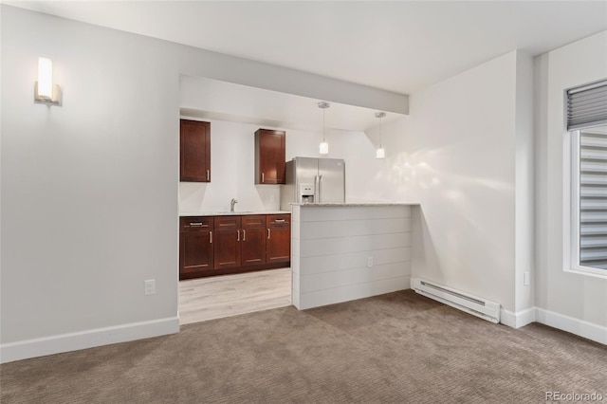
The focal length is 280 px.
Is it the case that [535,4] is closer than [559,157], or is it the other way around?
[535,4]

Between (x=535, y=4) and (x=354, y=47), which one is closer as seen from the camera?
(x=535, y=4)

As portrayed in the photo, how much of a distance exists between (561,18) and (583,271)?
2130mm

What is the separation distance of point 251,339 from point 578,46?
12.6 ft

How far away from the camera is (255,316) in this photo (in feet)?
9.59

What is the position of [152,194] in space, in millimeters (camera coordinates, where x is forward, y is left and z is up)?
(2527, 1348, 63)

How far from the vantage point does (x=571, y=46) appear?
2.55 metres

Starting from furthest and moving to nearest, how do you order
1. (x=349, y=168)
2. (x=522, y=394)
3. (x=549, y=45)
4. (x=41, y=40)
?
(x=349, y=168)
(x=549, y=45)
(x=41, y=40)
(x=522, y=394)

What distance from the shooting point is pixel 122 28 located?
7.77 feet

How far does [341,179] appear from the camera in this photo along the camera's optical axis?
548 cm

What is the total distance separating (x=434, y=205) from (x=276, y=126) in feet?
9.56

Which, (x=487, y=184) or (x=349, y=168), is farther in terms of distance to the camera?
(x=349, y=168)

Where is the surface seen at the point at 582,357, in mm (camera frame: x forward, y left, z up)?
(2146, -2113, -1173)

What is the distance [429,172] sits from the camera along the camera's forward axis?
357cm

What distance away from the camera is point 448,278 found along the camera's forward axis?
3346 millimetres

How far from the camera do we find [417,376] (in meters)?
1.92

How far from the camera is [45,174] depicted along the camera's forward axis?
2209 mm

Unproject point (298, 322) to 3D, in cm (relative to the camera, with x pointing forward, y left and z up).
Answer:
(277, 5, -118)

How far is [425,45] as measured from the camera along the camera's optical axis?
2596 millimetres

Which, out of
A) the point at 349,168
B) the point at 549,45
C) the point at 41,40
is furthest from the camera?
the point at 349,168

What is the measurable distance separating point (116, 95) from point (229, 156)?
273cm

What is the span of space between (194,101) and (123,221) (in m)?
1.62

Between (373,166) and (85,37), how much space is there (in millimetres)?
3818
